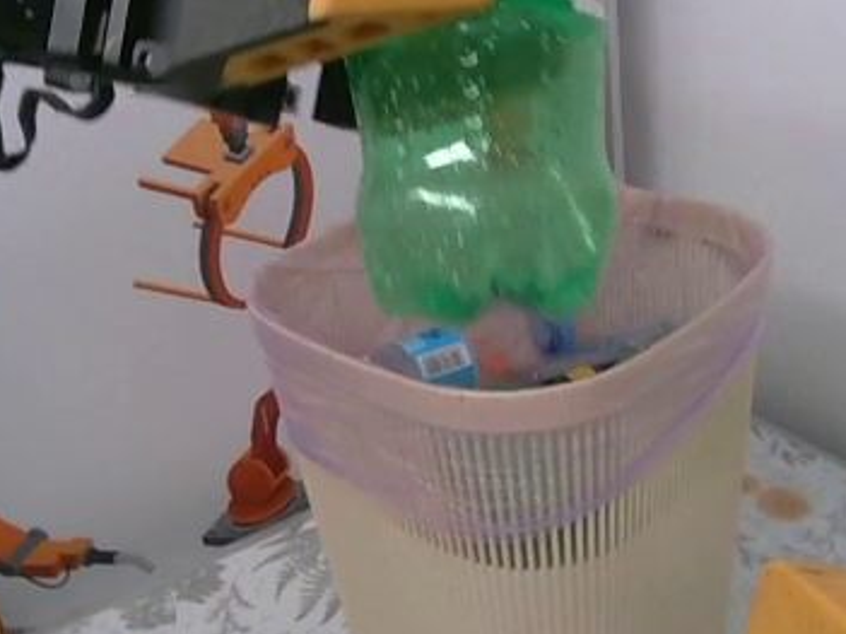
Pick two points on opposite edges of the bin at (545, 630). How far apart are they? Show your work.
Actual span ≈ 23.5 cm
Edge pixels: (322, 540), (741, 490)
Span in the image = √((741 - 322)² + (540 - 490)²) = 422 px
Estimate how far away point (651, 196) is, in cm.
57.8
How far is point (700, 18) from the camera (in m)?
0.848
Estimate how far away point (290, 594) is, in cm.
73.6
